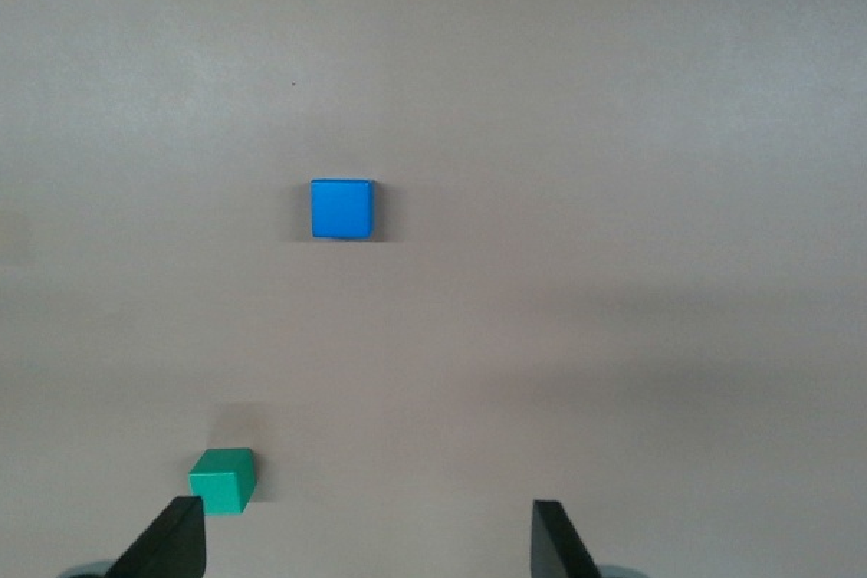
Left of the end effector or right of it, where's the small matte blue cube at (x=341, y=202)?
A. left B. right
A. left

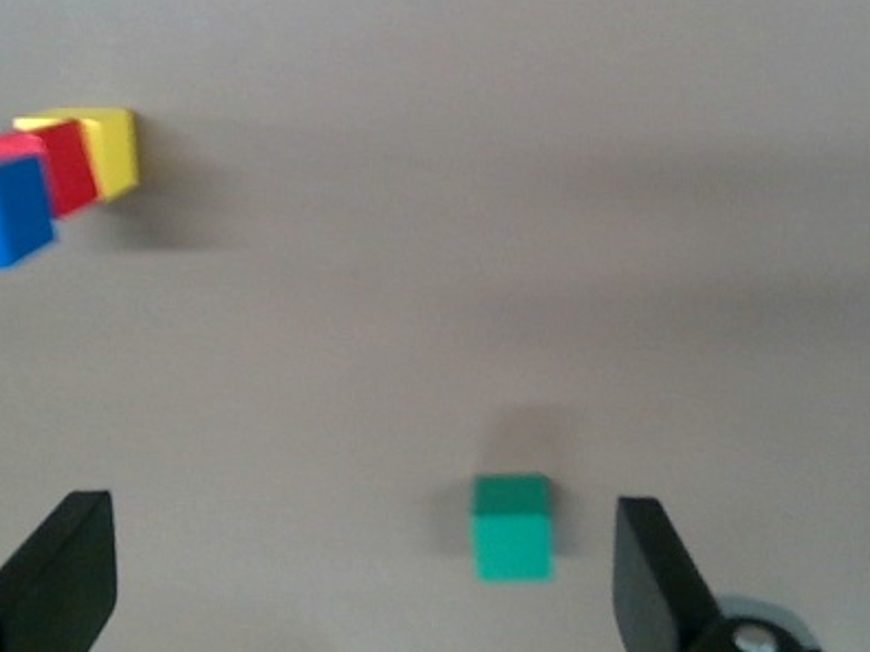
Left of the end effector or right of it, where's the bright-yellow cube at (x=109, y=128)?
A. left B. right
A. left

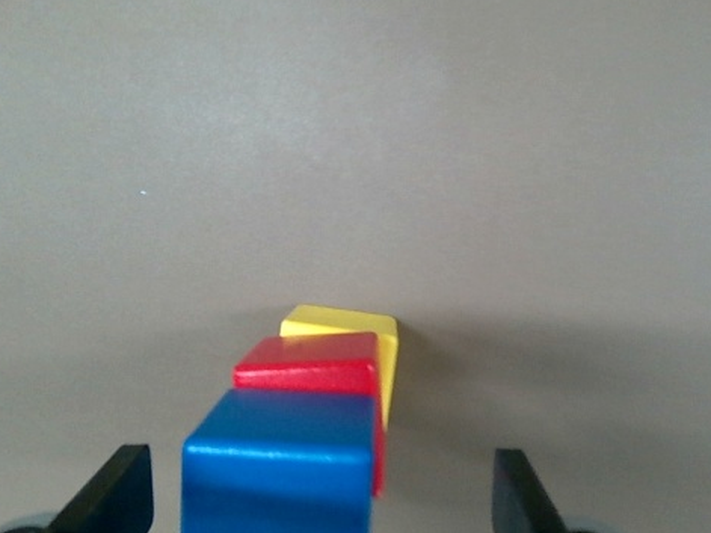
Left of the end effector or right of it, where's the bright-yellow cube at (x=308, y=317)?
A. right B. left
B. left

